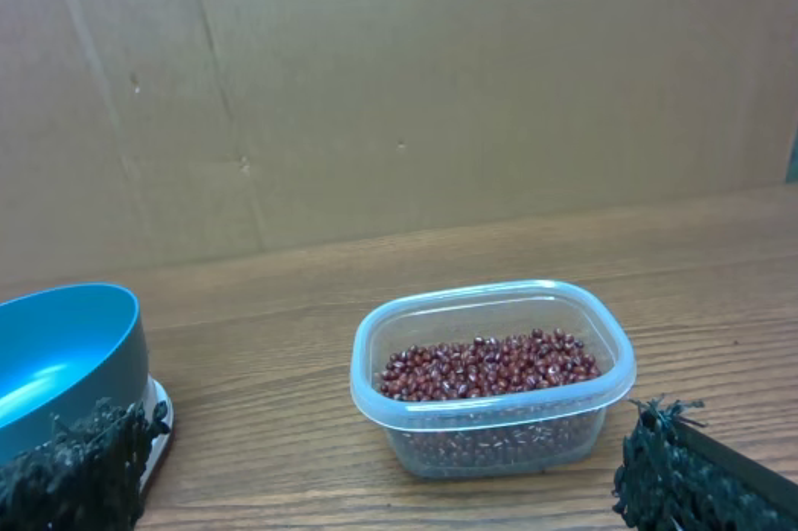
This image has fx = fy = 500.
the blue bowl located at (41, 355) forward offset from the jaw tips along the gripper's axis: 232 mm
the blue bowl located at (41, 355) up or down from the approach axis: down
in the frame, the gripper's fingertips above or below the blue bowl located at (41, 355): below
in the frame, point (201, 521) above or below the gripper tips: below
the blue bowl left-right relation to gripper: left
